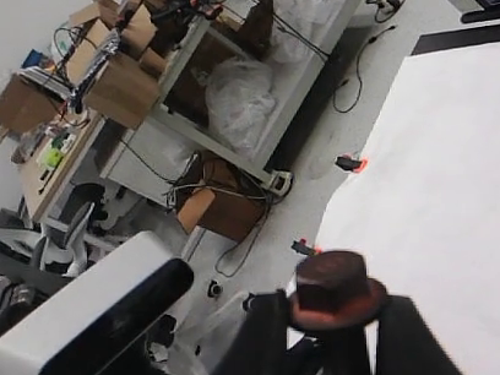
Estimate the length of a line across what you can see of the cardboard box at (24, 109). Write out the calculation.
True size ~ 27.9 cm
Edge pixels: (10, 130), (38, 90)
Size in the image = sqrt((38 - 10)**2 + (130 - 90)**2) = 49 px
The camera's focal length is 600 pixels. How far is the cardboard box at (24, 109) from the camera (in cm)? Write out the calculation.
Depth = focal length * true size / size in the image = 600 * 27.9 / 49 = 341.6 cm
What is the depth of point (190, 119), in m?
2.945
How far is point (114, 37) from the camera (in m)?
2.348
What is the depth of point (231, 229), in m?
2.627
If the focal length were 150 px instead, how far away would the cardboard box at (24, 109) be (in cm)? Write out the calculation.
Depth = focal length * true size / size in the image = 150 * 27.9 / 49 = 85.4 cm
